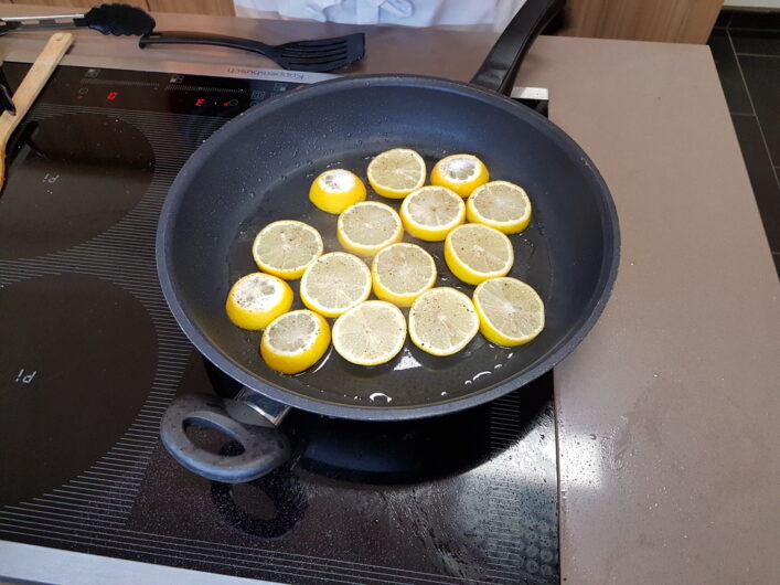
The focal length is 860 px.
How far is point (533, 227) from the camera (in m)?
0.83
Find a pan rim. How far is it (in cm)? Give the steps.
Location: (391, 412)
Endpoints: (156, 259), (619, 250)
Apparent size = √((619 - 156)² + (259 - 250)²) = 463 px
Physical size ≈ 35.5 cm
Distance = focal length × physical size / apparent size = 860 × 35.5 / 463 = 65.9 cm
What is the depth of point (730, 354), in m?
0.72
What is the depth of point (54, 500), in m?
0.65
